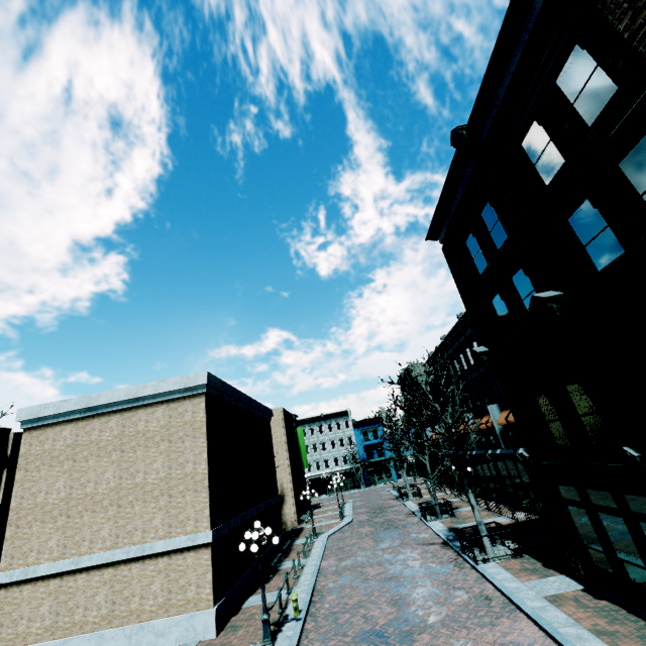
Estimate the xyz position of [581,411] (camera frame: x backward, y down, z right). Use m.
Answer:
(-9.75, 2.67, 7.82)

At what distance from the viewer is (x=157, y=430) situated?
15500 mm

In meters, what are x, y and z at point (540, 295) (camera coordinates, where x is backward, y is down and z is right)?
(-9.09, -0.78, 6.12)

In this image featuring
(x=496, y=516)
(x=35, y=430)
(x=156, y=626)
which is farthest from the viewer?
(x=496, y=516)

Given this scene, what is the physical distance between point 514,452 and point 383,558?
1075cm

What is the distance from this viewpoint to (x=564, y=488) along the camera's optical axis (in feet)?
36.2

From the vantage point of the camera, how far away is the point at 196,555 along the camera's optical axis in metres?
13.4

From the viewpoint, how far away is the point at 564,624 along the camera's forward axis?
352 inches

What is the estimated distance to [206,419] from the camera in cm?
1562

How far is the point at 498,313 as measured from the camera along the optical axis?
13.1 m

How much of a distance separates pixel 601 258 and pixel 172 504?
17735 mm

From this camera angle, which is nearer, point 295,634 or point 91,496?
point 295,634

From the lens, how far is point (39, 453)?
15.5 m

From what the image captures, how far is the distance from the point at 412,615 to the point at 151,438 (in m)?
12.9

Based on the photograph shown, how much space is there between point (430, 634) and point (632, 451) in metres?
8.06

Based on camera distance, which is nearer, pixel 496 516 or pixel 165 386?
pixel 165 386

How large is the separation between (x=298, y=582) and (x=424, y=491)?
1048 inches

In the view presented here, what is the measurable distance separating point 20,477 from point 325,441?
48.9m

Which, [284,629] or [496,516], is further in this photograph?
[496,516]

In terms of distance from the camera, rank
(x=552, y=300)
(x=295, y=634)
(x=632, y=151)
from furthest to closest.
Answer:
(x=295, y=634), (x=552, y=300), (x=632, y=151)

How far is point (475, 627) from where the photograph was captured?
32.4 ft

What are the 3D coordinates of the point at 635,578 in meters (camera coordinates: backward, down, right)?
(-8.91, 7.06, 8.62)

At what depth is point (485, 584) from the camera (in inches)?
490
